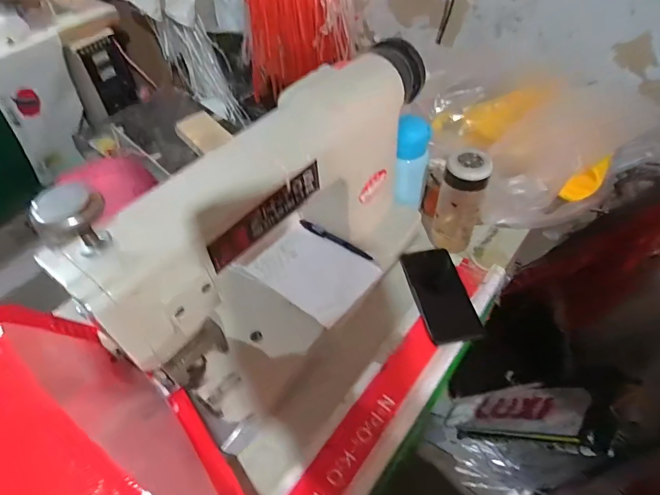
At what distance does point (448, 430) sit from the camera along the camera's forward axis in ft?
3.736

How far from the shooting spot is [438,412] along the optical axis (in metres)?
1.168

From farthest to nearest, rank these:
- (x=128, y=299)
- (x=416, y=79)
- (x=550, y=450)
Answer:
1. (x=550, y=450)
2. (x=416, y=79)
3. (x=128, y=299)

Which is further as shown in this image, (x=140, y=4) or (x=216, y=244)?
(x=140, y=4)

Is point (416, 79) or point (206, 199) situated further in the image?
point (416, 79)

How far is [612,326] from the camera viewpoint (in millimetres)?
978

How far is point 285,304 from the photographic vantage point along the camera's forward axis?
0.584m

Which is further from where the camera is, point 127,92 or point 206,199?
point 127,92

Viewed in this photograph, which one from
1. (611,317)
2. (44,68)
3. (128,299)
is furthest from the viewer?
(44,68)

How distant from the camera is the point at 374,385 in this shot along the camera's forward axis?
0.567m

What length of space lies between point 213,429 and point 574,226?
35.51 inches

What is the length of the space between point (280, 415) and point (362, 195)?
1.031 feet

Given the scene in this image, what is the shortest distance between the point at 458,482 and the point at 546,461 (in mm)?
238

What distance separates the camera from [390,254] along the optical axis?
0.662 metres

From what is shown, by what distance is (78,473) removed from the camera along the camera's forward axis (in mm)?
300

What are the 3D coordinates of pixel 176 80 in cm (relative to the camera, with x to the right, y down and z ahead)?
(-56.6, -61.5, 155.1)

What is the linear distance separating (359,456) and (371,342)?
0.147m

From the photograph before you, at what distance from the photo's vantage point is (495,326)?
1.093m

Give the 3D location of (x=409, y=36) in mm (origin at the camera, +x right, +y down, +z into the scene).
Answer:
(193, -511, 1028)

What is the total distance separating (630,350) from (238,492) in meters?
0.964

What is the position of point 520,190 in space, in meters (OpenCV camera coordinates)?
(0.274, -0.083, 0.615)

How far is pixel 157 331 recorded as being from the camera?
0.399 metres

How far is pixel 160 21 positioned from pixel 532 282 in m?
1.395
